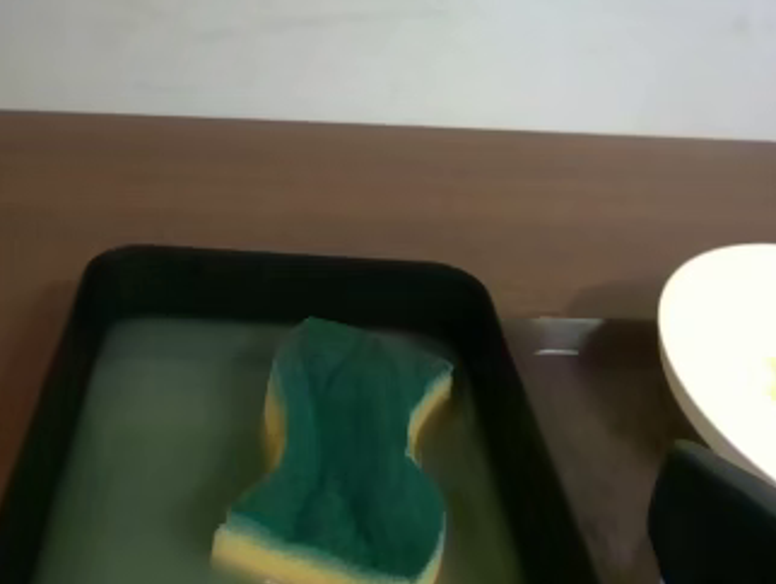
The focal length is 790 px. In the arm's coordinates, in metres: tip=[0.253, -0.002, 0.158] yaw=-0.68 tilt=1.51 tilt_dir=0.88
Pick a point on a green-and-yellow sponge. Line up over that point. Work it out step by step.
Green-and-yellow sponge: at (331, 529)
Where the gripper would land: below the image
Offset right in the image ≈ 0.031 m
Offset up in the image ≈ 0.109 m
Image right, in the arm's axes = (cos(yaw), sin(yaw)) = (cos(-0.68), sin(-0.68)) = (0.778, -0.629)
Image up, in the arm's axes = (-sin(yaw), cos(yaw)) = (0.629, 0.778)
Move = offset right · image right + offset up · image up = 0.031 · (0.778, -0.629) + 0.109 · (0.629, 0.778) = (0.093, 0.065) m
New position = tip + move = (0.253, -0.002) + (0.093, 0.065) = (0.346, 0.063) m
Length of the move = √(0.093² + 0.065²) = 0.113 m
Already lined up (within 0.02 m)? 0.113 ≥ 0.02, so no
